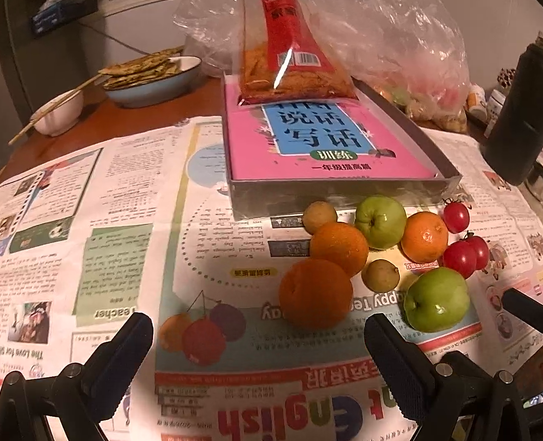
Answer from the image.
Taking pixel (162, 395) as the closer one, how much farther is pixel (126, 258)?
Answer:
~6.1 cm.
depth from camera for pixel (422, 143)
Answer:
~25.6 cm.
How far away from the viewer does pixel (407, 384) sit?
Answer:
~6.3 cm.
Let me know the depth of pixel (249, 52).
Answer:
~31.8 cm.
